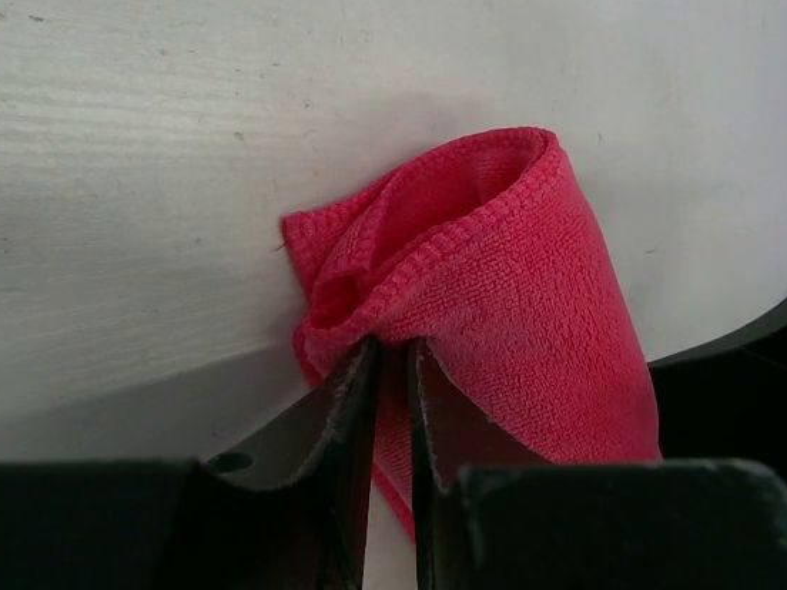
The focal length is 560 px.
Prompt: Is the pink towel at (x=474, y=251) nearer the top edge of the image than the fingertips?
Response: yes

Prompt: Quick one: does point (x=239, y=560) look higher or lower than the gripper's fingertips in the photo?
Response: lower

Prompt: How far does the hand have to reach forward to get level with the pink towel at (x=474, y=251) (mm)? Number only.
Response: 8

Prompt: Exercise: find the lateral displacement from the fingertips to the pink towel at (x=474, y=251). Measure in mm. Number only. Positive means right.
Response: 20

